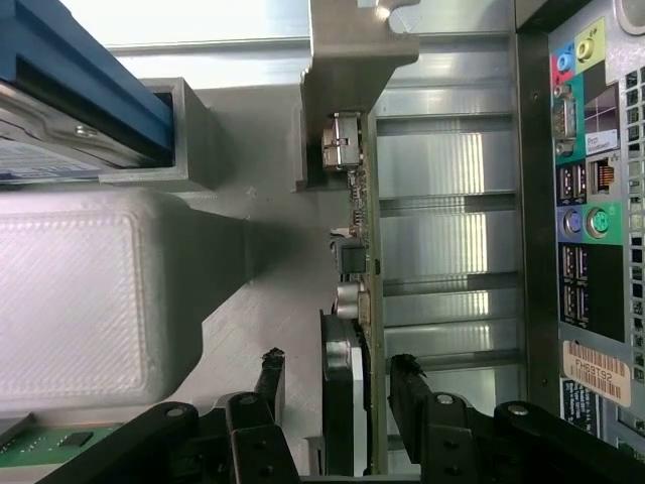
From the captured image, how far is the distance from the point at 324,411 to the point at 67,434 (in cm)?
13.7

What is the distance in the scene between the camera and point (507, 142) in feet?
0.645

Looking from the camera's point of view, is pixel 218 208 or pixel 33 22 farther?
pixel 218 208

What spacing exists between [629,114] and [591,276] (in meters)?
0.064

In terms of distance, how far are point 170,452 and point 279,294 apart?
0.106 metres

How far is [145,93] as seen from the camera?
126 millimetres

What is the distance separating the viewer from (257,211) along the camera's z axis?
0.621ft

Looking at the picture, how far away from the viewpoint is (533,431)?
89 millimetres

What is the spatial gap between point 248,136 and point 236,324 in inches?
3.54

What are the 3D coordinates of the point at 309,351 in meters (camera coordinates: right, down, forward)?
(-0.006, 0.051, 0.193)

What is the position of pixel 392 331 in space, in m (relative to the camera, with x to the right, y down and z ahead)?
(0.036, 0.043, 0.200)

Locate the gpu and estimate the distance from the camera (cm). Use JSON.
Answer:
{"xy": [339, 402], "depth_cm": 11.6}

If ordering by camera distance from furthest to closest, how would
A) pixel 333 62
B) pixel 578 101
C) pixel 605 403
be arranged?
pixel 605 403, pixel 578 101, pixel 333 62

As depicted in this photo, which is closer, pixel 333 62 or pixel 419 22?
pixel 333 62

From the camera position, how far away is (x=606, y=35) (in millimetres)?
148

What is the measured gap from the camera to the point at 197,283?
0.211ft

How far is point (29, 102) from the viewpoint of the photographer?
0.260 feet

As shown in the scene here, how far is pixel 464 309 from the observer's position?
0.658 feet
